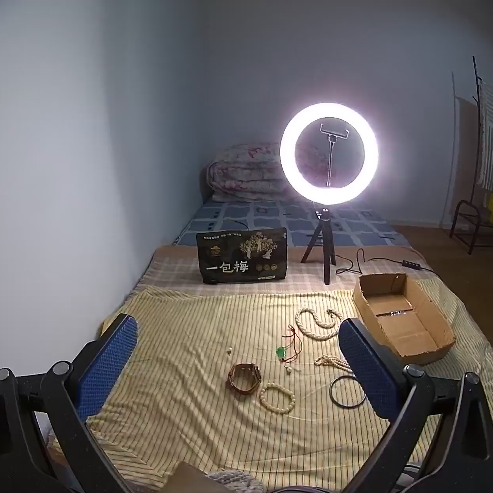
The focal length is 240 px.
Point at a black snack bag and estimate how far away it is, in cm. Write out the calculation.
Position in the image: (229, 256)
Opposite edges: (198, 258), (287, 254)
Apparent span = sqrt((287 - 198)**2 + (258 - 254)**2) = 89 px
Actual span ~ 23.7 cm
Depth = focal length * actual span / apparent span = 240 * 23.7 / 89 = 63.9 cm
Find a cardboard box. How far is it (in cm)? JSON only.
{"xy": [402, 318], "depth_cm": 46.6}
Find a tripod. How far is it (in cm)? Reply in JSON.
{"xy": [323, 215], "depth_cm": 62.6}
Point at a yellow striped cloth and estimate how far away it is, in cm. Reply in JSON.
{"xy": [170, 409], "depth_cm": 33.3}
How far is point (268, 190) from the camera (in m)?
1.36
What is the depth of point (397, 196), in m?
1.75
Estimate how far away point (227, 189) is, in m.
1.37
